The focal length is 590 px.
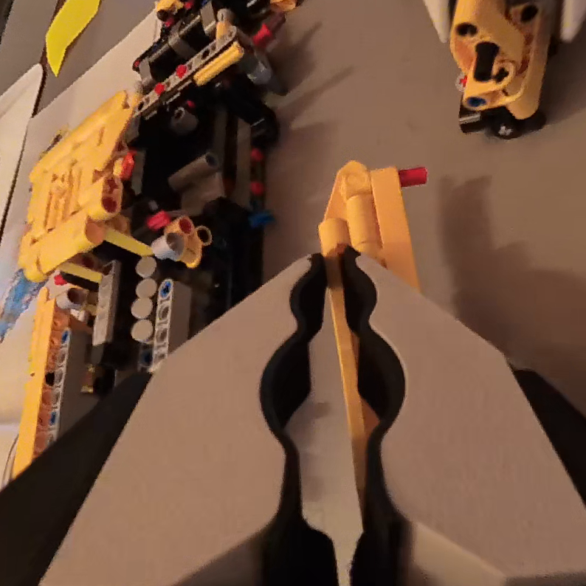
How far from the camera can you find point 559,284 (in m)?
0.146

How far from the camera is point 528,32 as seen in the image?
0.153m

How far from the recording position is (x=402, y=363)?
0.096 m

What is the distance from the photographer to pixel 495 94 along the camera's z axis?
0.152 m

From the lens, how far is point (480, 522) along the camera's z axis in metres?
0.069
